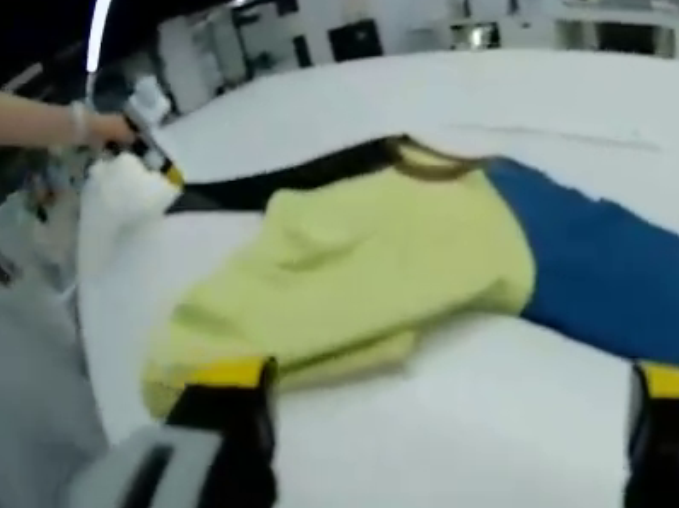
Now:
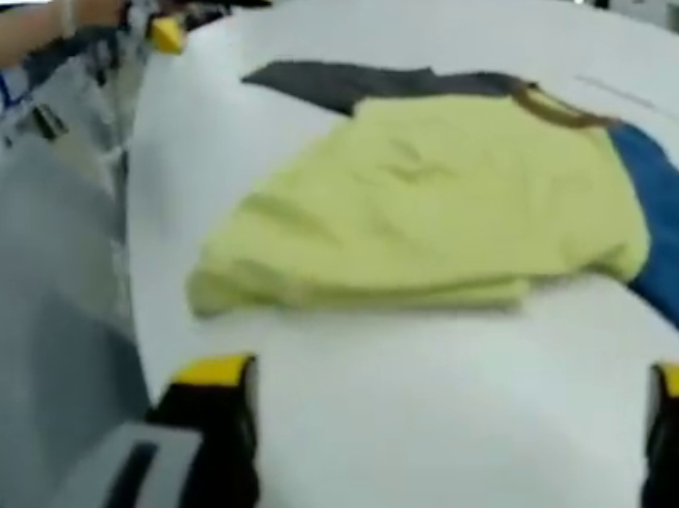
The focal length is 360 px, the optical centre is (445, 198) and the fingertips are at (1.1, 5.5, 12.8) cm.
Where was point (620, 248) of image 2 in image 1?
[499, 282]
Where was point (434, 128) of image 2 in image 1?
[326, 213]
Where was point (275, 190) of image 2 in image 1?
[196, 297]
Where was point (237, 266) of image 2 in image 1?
[176, 370]
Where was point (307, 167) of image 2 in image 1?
[223, 271]
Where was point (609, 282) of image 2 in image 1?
[498, 317]
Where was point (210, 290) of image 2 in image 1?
[161, 394]
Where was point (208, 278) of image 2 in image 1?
[158, 385]
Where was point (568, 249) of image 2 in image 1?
[446, 298]
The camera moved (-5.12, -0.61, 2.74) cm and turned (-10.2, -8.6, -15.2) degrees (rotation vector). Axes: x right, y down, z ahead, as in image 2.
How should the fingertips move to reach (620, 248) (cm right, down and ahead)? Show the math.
In image 1: (499, 282)
Lens distortion: too large to triangulate
Depth by eye: about 21.2 cm
Right of the camera: about 11.3 cm
Down from the camera: about 3.2 cm
Offset = (right, down, depth) - fingertips = (11.3, 3.2, 21.2) - (1.1, 5.5, 12.8) = (10.2, -2.3, 8.4) cm
Would closing now pinch that exact spot? no
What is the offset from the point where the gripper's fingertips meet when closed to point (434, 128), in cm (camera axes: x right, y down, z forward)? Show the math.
In image 1: (326, 213)
Lens distortion: too large to triangulate
Depth by eye: about 34.3 cm
Right of the camera = (x - centre x) * depth / focal length = (434 - 445) * 34.3 / 360 = -1.0 cm
Down from the camera = (y - centre y) * depth / focal length = (128 - 198) * 34.3 / 360 = -6.7 cm
Offset = (right, down, depth) - fingertips = (-1.0, -6.7, 34.3) - (1.1, 5.5, 12.8) = (-2.1, -12.2, 21.5) cm
Would closing now pinch that exact spot? no
